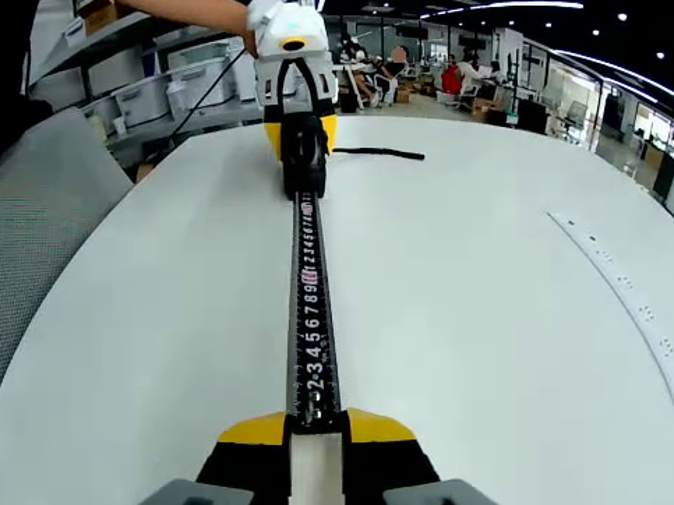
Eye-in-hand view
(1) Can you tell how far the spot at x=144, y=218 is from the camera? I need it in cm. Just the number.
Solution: 29.6
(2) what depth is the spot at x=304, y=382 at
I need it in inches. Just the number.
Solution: 5.2
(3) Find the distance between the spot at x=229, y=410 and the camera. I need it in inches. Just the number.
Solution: 5.1
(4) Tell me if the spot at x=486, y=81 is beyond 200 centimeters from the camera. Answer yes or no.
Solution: yes
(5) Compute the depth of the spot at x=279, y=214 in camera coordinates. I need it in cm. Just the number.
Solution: 28.1
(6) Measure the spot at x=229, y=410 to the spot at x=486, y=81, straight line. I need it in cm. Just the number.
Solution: 539.3
